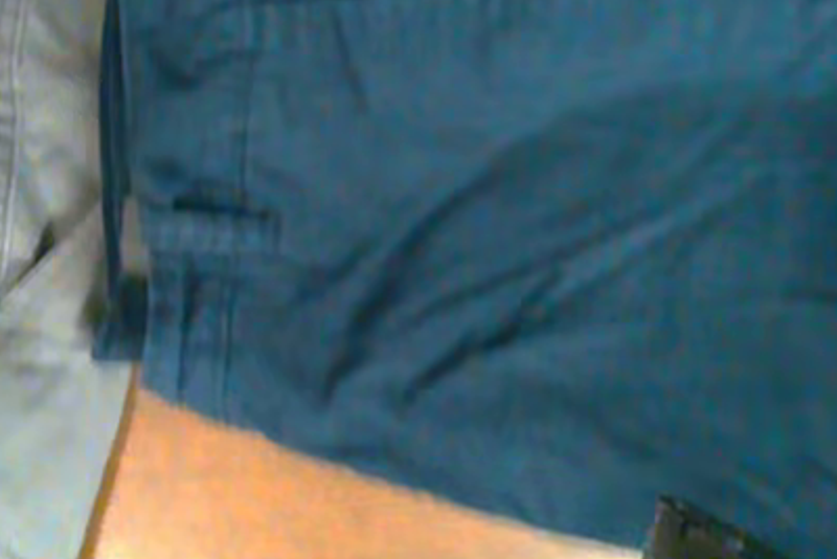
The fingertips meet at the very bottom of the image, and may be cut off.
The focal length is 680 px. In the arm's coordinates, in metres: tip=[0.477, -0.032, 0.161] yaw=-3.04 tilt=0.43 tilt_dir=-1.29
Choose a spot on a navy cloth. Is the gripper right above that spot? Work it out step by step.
Navy cloth: at (555, 168)
Going straight down, the gripper lands at: (356, 372)
Error right in the picture ≈ 0.075 m
Error up in the picture ≈ 0.079 m
Picture right, in the arm's axes = (cos(yaw), sin(yaw)) = (cos(-3.04), sin(-3.04)) = (-0.995, -0.101)
Picture up, in the arm's axes = (-sin(yaw), cos(yaw)) = (0.101, -0.995)
Move = error right × picture right + error up × picture up = 0.075 × (-0.995, -0.101) + 0.079 × (0.101, -0.995) = (-0.067, -0.086) m
Goal = tip + move = (0.477, -0.032) + (-0.067, -0.086) = (0.410, -0.118) m
Distance to move = √((-0.067)² + (-0.086)²) = 0.109 m
Lined up (within 0.02 m)? 0.109 ≥ 0.02, so no
